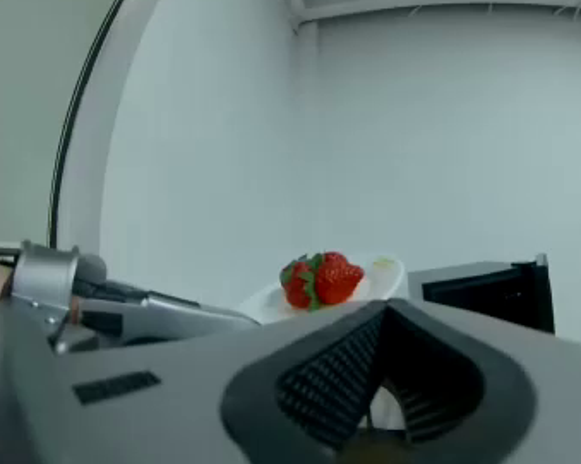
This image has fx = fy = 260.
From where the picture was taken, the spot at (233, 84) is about 907 millimeters away.
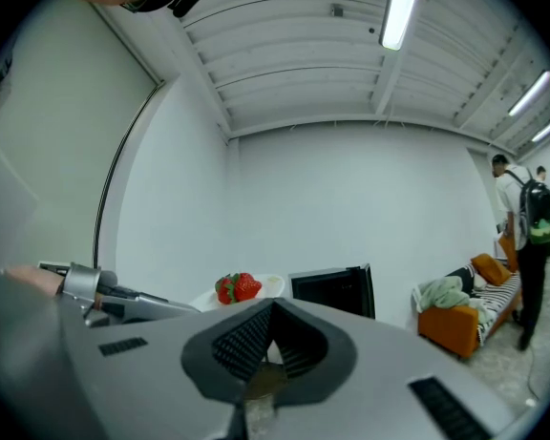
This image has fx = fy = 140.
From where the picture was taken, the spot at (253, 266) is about 1261 millimeters away.
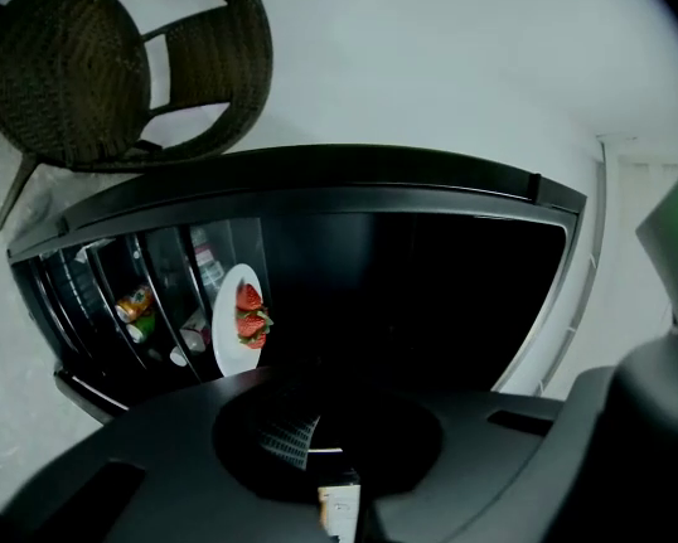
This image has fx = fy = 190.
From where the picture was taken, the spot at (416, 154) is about 86 millimeters away.
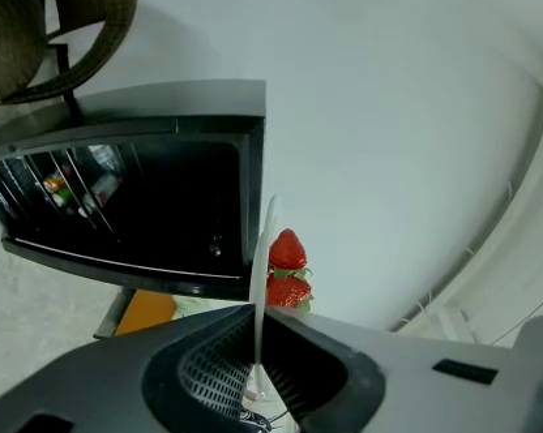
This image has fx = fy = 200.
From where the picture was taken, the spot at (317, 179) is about 846 millimeters away.
